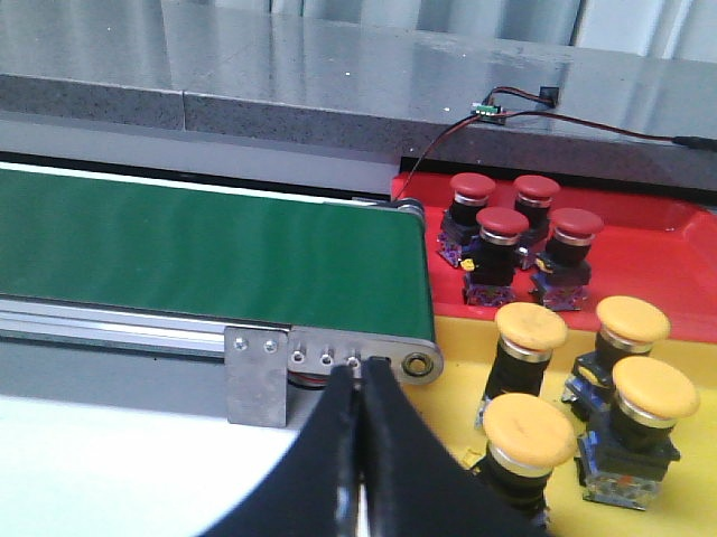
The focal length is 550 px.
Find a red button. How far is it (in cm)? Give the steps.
Pixel: (506, 223)
Edge pixels: (478, 221), (528, 221)
Apparent size = 528 - 478 = 50 px
Actual size ~ 3.6 cm
Depth = focal length * actual size / apparent size = 550 * 3.6 / 50 = 39.6 cm
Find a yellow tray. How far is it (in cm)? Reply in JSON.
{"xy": [683, 511], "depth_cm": 29.5}
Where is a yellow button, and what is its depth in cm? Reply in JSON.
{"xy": [658, 388], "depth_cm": 26.4}
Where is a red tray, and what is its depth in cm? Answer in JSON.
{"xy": [653, 254], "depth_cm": 54.2}
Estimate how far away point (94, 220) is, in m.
0.36
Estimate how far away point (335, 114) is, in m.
0.54
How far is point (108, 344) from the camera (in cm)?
30.2
